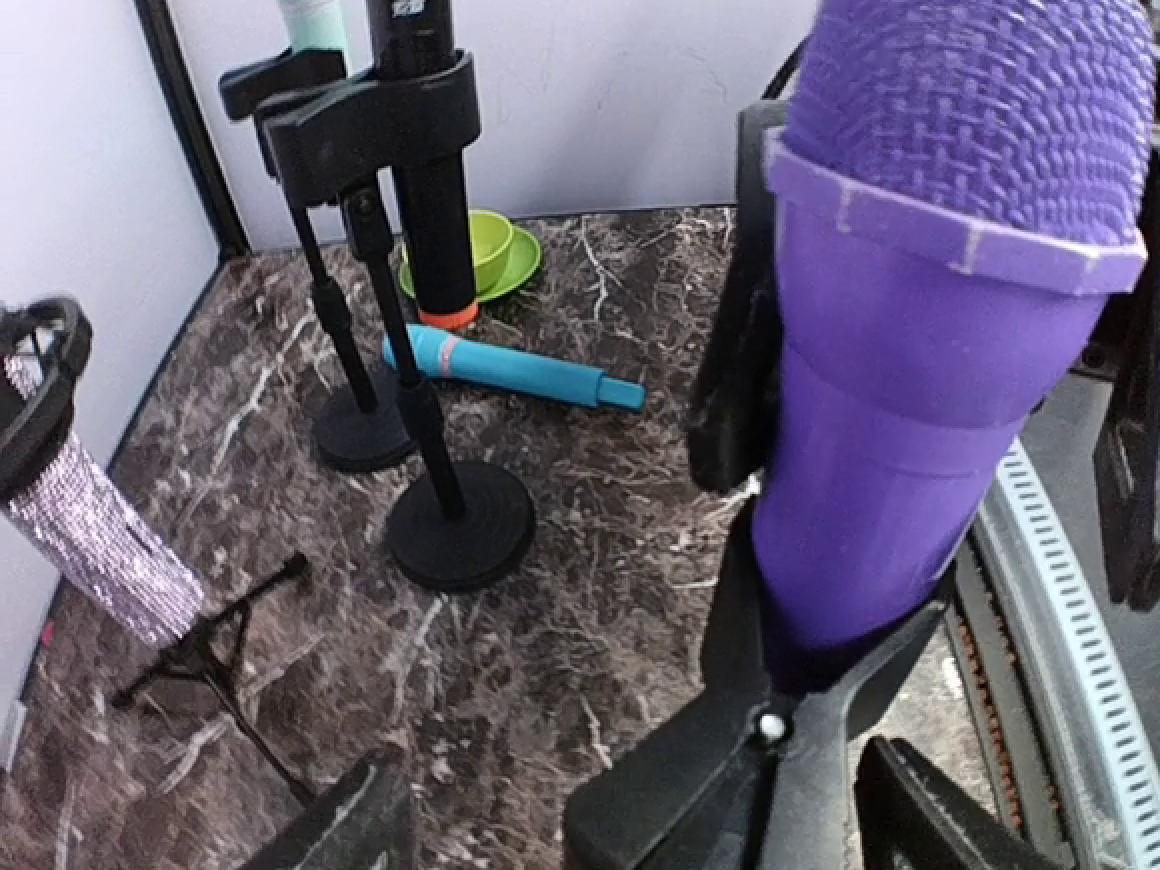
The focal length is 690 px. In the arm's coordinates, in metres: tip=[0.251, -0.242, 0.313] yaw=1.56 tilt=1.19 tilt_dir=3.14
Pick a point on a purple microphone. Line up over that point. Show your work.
Purple microphone: pixel (1007, 203)
Spot straight below the gripper: (640, 784)
Gap right in the picture ≈ 0.045 m
Gap up in the picture ≈ 0.039 m
Picture right, in the arm's axes = (cos(yaw), sin(yaw)) = (cos(1.56), sin(1.56)) = (0.011, 1.000)
Picture up, in the arm's axes = (-sin(yaw), cos(yaw)) = (-1.000, 0.011)
Move = gap right × picture right + gap up × picture up = 0.045 × (0.011, 1.000) + 0.039 × (-1.000, 0.011) = (-0.039, 0.045) m
Goal = tip + move = (0.251, -0.242) + (-0.039, 0.045) = (0.212, -0.197) m
Length of the move = √((-0.039)² + 0.045²) = 0.060 m
Lined up to begin with (within 0.02 m)? 0.060 ≥ 0.02, so no
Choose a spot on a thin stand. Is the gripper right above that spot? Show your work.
Thin stand: pixel (189, 659)
Spot straight below the gripper: (640, 784)
Gap right in the picture ≈ -0.270 m
Gap up in the picture ≈ 0.107 m
Picture right, in the arm's axes = (cos(yaw), sin(yaw)) = (cos(1.56), sin(1.56)) = (0.011, 1.000)
Picture up, in the arm's axes = (-sin(yaw), cos(yaw)) = (-1.000, 0.011)
Move = gap right × picture right + gap up × picture up = -0.270 × (0.011, 1.000) + 0.107 × (-1.000, 0.011) = (-0.110, -0.269) m
Goal = tip + move = (0.251, -0.242) + (-0.110, -0.269) = (0.141, -0.511) m
Length of the move = √((-0.110)² + (-0.269)²) = 0.291 m
Lined up (within 0.02 m)? 0.291 ≥ 0.02, so no
